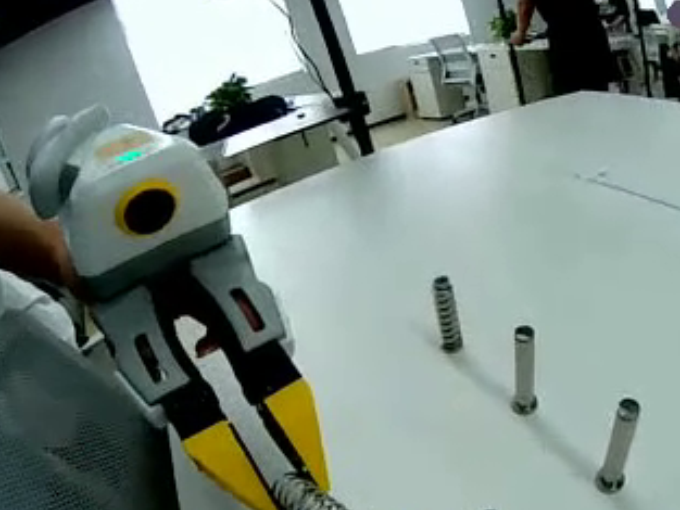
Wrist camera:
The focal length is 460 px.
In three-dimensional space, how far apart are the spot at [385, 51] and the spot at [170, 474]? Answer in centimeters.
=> 495.4 centimeters
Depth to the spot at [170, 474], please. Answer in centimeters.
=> 30.9 centimeters
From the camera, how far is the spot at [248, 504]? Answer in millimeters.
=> 156 millimeters
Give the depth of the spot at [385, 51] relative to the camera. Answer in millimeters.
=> 4603 millimeters
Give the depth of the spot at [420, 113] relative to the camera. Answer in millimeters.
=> 4802 millimeters
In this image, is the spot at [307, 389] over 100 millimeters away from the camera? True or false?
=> true
